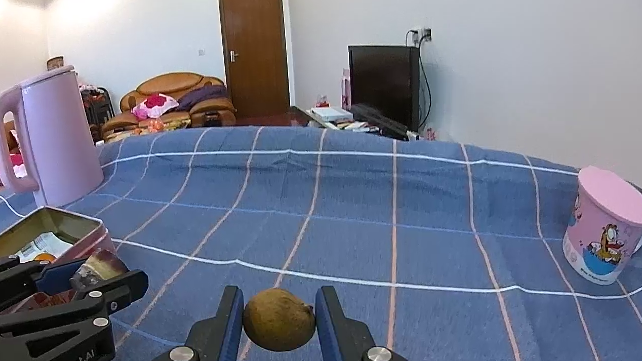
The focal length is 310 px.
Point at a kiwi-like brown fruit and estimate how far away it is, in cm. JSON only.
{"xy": [277, 319], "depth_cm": 10.8}
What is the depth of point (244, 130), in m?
0.422
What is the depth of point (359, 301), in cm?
21.5
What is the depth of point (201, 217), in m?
0.342
